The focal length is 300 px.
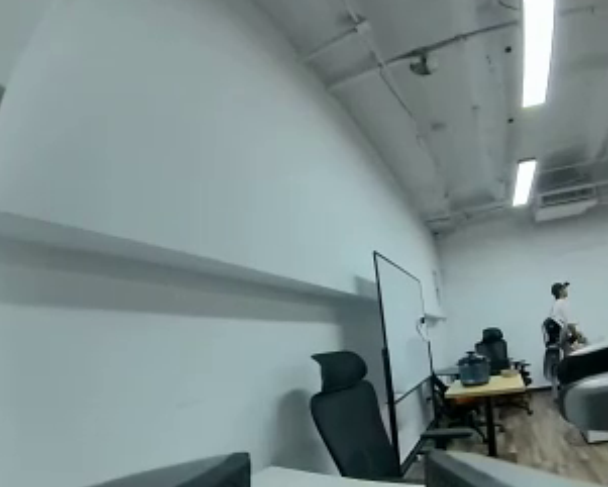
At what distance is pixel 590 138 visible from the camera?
300.3 centimetres

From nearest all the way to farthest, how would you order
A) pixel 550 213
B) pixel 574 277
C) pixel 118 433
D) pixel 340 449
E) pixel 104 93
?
pixel 118 433 < pixel 104 93 < pixel 340 449 < pixel 574 277 < pixel 550 213

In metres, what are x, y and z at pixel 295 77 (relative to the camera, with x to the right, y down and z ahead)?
(-0.064, -1.033, 1.854)

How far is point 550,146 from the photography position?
327.2 centimetres

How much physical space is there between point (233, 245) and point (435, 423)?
136.97 inches

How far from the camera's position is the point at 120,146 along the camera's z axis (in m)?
0.746

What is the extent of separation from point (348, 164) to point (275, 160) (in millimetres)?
1004

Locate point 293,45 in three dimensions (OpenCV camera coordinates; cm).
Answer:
(-8.9, -133.5, 195.3)

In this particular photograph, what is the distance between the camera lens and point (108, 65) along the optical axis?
2.488 feet

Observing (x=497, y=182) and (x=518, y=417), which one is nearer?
(x=518, y=417)

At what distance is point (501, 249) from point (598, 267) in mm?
1652

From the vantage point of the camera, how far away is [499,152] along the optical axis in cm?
342.5

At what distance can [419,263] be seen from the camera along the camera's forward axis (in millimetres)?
3652

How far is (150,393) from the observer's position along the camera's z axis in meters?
0.763

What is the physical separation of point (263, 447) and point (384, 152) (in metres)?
3.046

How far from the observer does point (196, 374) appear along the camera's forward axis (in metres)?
0.912

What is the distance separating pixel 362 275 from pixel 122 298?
1442mm

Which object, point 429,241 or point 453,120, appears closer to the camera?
point 453,120

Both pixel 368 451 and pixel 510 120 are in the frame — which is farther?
pixel 510 120

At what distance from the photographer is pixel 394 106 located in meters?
2.626

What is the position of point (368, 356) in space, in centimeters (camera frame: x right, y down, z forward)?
(46.2, 81.2, 205.7)

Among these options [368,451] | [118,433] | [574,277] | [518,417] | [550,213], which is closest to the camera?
[118,433]

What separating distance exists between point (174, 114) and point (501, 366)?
4.422 meters
